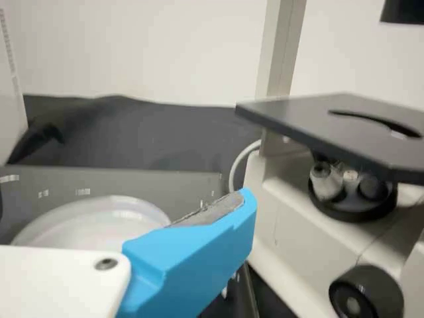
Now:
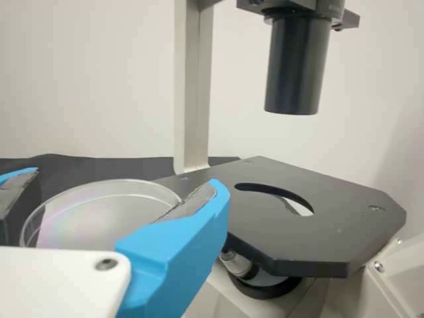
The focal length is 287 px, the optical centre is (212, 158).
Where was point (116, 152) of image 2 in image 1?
[178, 98]
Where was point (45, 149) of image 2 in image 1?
[114, 90]
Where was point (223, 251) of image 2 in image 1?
[317, 169]
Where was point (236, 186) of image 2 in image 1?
[330, 111]
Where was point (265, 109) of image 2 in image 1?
[382, 20]
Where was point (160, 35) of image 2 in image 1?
out of view
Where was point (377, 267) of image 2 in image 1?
out of view
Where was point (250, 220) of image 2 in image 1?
[354, 138]
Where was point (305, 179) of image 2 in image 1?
[404, 113]
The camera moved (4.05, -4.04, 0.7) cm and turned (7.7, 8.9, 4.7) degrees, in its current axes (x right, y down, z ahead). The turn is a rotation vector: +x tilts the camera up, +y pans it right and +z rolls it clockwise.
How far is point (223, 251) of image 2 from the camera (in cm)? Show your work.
In image 1: (317, 169)
Lens distortion: small
Corrected for the turn = (317, 169) rotated by (-7.7, -8.9, -4.7) degrees = (272, 200)
Disparity in y = 200 - 251 = -51 px
Pixels from centre = 200 - 158 = 42 px
Depth = (focal length * move down - pixels from centre * move ahead) / disparity = (287 * (-4.04) - 42 * 0.7) / (-51) = (-1159.48 - 29.4) / (-51) = -1188.88 / (-51) = 23.3 cm
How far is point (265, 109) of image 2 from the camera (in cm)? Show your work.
In image 1: (382, 20)
Lens distortion: small
Corrected for the turn = (382, 20) rotated by (-7.7, -8.9, -4.7) degrees = (311, 63)
Disparity in x = 311 - 265 = 46 px
Pixels from centre = 311 - 212 = 99 px
Depth = (focal length * move right - pixels from centre * move ahead) / disparity = (287 * 4.05 - 99 * 0.7) / 46 = (1162.35 - 69.3) / 46 = 1093.05 / 46 = 23.8 cm
